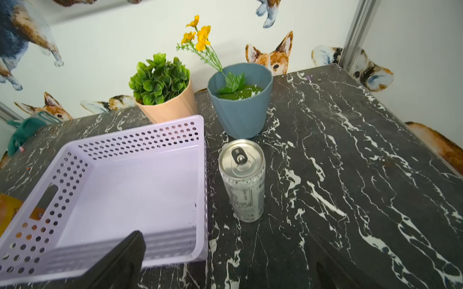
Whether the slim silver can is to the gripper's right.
Yes.
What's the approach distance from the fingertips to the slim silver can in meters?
0.105
